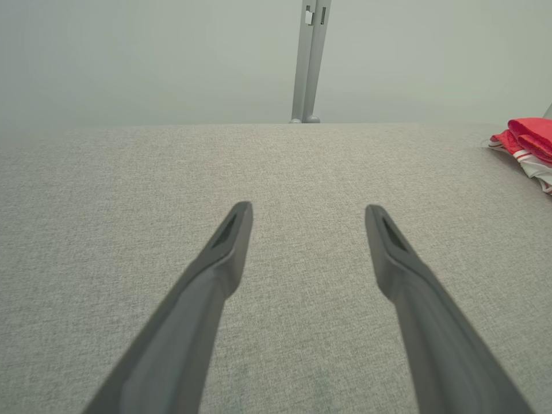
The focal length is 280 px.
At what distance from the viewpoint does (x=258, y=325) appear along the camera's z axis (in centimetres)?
18.4

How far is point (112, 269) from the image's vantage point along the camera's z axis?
205mm

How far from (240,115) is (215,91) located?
0.262 ft

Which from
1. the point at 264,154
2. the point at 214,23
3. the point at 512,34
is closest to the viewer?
the point at 264,154

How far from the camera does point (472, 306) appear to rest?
7.91 inches

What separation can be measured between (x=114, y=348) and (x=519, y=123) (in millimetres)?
520

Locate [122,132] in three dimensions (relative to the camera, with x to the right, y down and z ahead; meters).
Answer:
(-0.195, -0.095, 0.363)

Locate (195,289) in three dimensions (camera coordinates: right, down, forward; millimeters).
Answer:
(-20, 21, 72)

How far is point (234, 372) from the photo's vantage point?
165 millimetres

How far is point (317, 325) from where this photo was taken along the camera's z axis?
18.6 cm

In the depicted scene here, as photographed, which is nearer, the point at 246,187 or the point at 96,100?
the point at 246,187

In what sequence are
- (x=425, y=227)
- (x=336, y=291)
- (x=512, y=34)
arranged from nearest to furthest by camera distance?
1. (x=336, y=291)
2. (x=425, y=227)
3. (x=512, y=34)

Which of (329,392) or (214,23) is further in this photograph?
(214,23)

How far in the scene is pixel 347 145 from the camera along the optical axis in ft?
1.218

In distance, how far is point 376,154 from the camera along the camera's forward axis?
355 millimetres

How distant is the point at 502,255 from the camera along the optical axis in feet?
0.783

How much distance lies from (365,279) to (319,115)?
0.611 m

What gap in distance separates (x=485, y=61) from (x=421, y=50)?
0.750 feet

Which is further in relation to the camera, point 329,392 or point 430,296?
point 329,392

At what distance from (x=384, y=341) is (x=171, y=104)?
0.635 m

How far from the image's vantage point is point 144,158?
1.016 ft

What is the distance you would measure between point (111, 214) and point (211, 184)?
0.089 m

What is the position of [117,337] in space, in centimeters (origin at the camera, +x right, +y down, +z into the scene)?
(-9.5, 7.9, 17.3)
